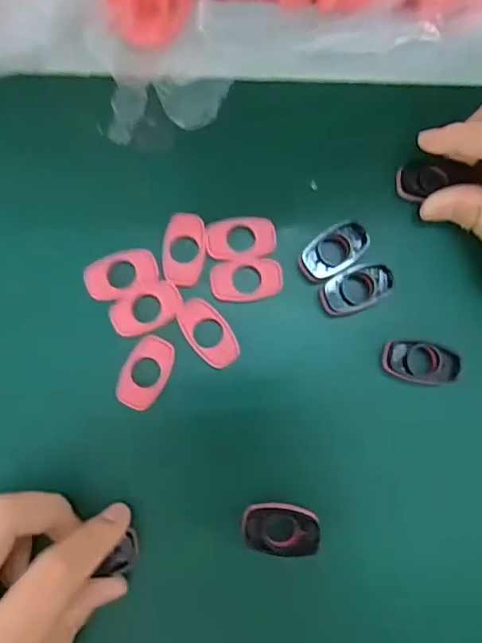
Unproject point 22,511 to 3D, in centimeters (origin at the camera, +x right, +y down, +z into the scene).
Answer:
(-8.2, 7.1, 17.9)

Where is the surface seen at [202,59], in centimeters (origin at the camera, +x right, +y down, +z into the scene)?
(-1.7, -11.7, 21.3)

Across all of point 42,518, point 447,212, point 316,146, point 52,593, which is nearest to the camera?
point 52,593

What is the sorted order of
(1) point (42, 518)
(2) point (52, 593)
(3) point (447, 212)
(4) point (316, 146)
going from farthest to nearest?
(4) point (316, 146) > (3) point (447, 212) > (1) point (42, 518) > (2) point (52, 593)

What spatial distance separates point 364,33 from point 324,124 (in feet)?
0.14

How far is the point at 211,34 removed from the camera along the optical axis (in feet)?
0.69

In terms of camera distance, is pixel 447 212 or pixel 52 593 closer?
pixel 52 593

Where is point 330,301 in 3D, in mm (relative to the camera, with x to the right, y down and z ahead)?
(40, -9, 216)

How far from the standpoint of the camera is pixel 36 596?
6.34 inches

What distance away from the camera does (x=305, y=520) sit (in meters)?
0.20

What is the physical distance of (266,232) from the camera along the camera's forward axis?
218 millimetres

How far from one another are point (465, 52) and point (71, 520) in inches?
10.89

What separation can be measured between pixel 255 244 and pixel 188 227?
0.03 meters

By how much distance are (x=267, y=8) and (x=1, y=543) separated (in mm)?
249

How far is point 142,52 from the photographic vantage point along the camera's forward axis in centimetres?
22.4

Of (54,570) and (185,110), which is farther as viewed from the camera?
(185,110)

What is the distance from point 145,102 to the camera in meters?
0.23

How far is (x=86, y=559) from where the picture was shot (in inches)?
6.87

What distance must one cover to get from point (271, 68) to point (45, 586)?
8.97 inches

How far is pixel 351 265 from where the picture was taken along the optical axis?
213 millimetres

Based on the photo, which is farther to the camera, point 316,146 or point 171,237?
point 316,146

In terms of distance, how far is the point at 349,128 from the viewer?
23.6cm

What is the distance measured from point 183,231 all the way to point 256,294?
4.4cm
